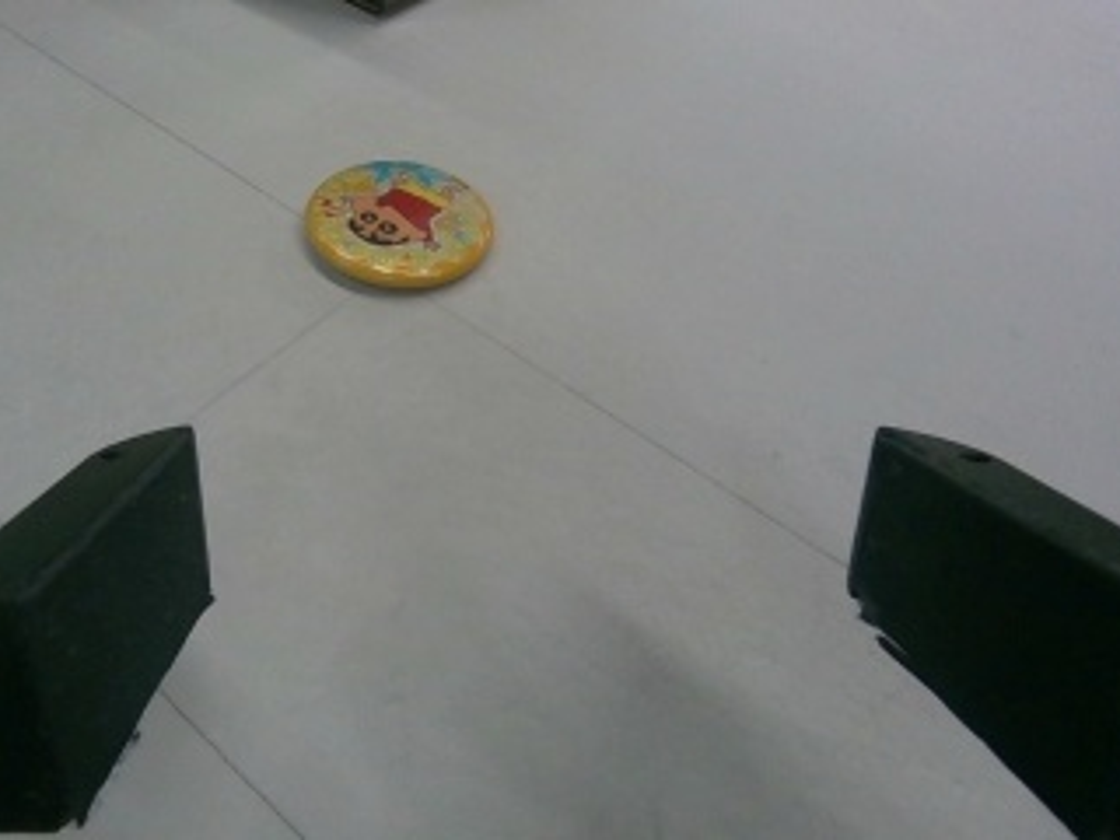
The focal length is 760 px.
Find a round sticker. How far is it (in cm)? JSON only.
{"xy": [400, 225], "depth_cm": 17.4}
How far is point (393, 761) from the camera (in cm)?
11.4
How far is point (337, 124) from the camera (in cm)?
20.6
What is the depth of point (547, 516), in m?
0.14
